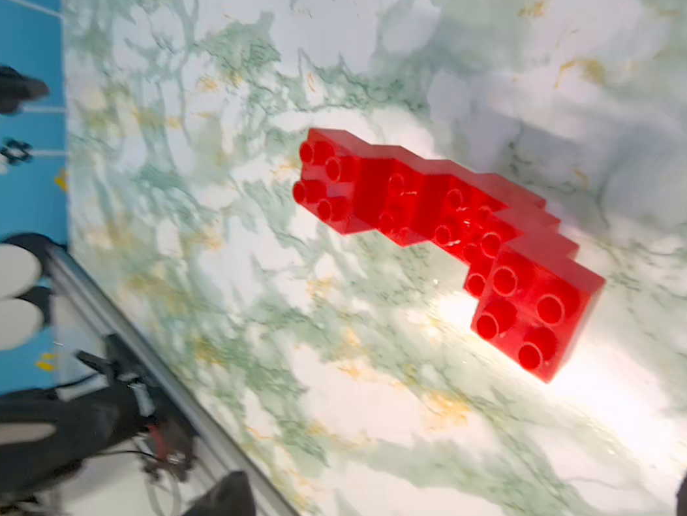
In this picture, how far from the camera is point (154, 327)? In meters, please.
Estimated at 0.525 meters.

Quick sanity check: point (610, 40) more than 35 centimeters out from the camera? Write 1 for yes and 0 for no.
0

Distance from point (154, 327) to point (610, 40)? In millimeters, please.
Roughly 495 millimeters.

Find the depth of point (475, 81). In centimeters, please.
About 20.5 centimeters from the camera.

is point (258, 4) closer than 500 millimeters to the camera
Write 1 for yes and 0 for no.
1

